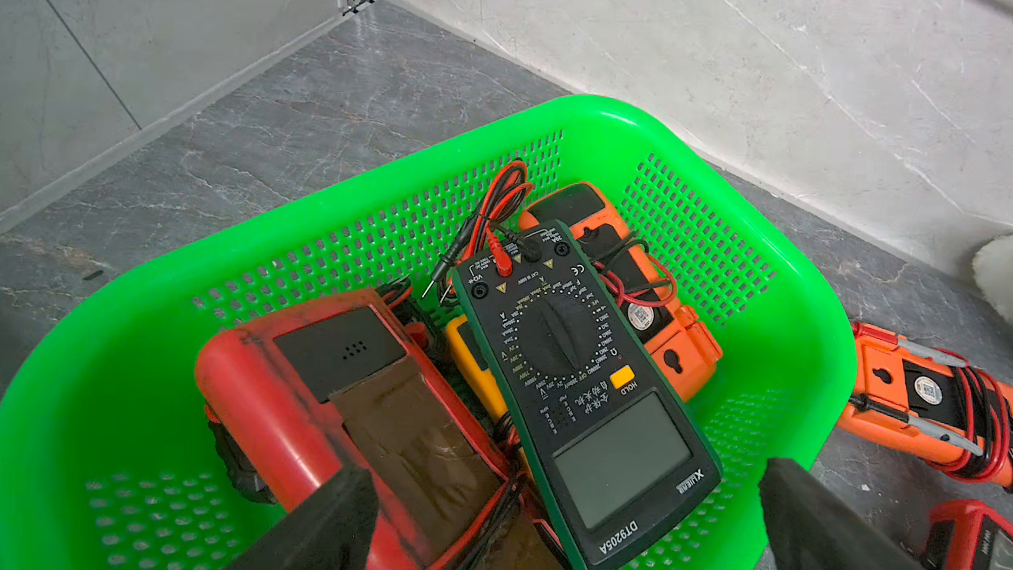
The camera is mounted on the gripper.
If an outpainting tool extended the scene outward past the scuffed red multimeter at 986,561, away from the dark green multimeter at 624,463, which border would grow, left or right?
right
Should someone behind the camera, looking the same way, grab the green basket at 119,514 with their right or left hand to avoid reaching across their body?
left
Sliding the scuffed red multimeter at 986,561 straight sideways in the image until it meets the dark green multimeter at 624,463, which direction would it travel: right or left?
left
